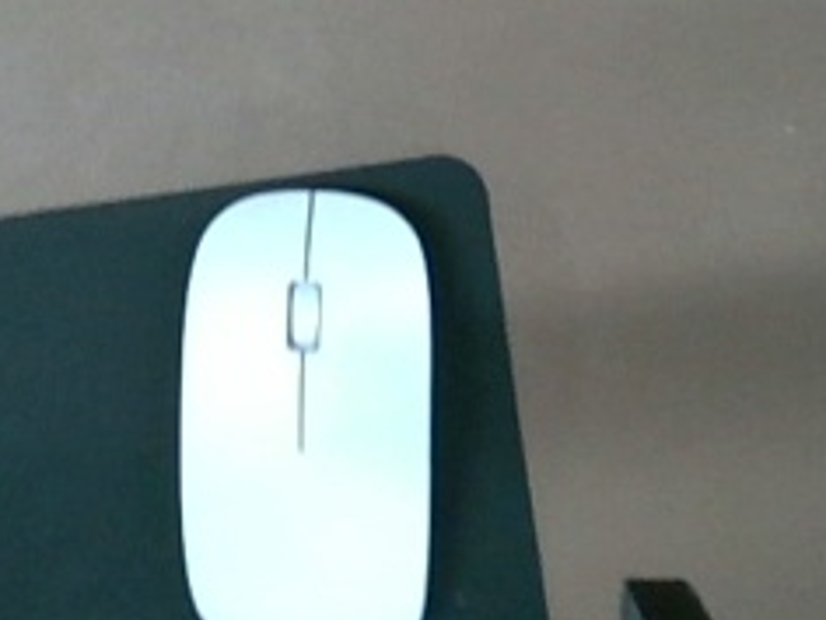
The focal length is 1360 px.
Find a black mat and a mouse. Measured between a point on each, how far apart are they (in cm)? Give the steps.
Black mat: at (19, 474), depth: about 33.8 cm
Mouse: at (309, 432), depth: about 30.2 cm
Gap in the image plane: about 7.5 cm
Depth gap = 33.8 - 30.2 = 3.6 cm
Straight-line distance = sqrt(gap in the image plane^2 + depth gap^2) = sqrt(7.5^2 + 3.6^2) = 8.3 cm
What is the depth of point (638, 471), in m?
0.32
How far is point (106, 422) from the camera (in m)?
0.33
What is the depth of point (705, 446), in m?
0.32
